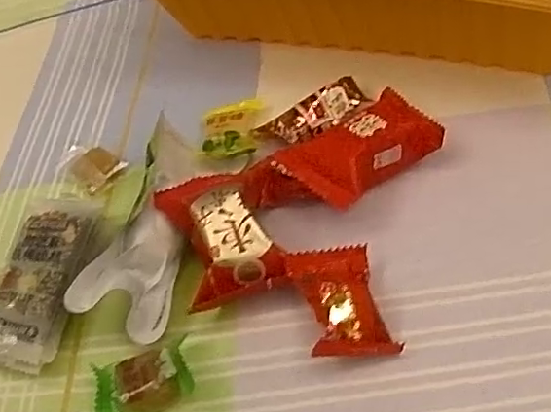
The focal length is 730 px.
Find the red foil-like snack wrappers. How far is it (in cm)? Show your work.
Position in the image: (361, 149)
Edges: (338, 124), (376, 183)
Apparent span = √((376 - 338)² + (183 - 124)²) = 70 px
Real span ≈ 3.1 cm
Distance = focal length · real span / apparent span = 730 · 3.1 / 70 = 32.3 cm
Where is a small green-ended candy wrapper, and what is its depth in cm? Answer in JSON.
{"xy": [142, 382], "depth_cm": 26.8}
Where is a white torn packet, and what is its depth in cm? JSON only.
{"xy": [132, 275], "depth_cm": 28.5}
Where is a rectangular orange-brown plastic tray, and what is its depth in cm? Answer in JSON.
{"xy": [376, 13], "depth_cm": 33.2}
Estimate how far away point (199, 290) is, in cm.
28.3
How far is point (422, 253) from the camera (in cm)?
29.5
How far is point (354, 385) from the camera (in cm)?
26.8
